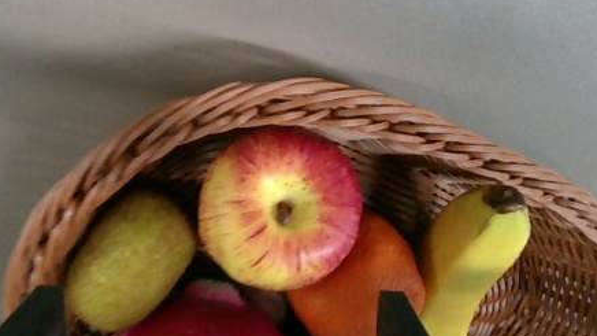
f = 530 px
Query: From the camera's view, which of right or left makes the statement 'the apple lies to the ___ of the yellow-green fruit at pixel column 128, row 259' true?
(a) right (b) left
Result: a
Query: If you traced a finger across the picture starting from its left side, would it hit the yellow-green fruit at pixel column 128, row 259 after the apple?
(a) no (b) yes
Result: a
